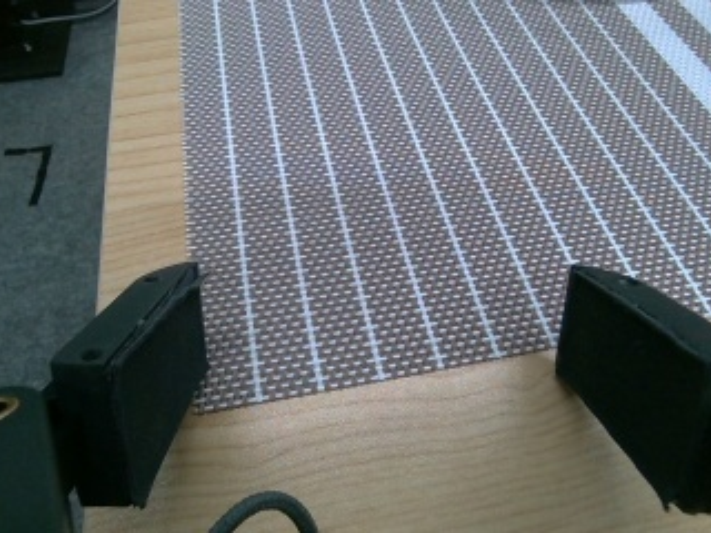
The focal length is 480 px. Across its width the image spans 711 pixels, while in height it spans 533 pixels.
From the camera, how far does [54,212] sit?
86.5cm

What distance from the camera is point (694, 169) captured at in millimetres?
132

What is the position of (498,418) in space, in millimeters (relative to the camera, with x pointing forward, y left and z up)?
(97, -29, -30)

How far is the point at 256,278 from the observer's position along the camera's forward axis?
112 millimetres

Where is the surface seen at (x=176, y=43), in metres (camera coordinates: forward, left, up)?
(0.156, 0.059, 0.073)

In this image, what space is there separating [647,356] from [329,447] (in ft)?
0.187

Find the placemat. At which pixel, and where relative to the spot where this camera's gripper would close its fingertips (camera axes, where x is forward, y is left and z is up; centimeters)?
[447,189], offset (1.3, -1.8, 2.8)

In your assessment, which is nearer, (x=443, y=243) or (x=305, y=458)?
(x=305, y=458)

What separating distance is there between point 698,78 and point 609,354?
0.123m

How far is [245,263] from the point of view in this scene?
11.4 cm

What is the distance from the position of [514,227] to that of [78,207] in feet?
3.078

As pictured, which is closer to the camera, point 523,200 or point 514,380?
point 514,380

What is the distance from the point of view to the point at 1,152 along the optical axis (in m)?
0.939

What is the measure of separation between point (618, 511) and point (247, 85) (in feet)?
0.462

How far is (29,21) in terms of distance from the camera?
1102mm

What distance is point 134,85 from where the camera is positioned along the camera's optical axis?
0.145 meters

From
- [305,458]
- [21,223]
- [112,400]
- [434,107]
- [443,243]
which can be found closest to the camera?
[112,400]

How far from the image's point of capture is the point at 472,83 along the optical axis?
0.149m
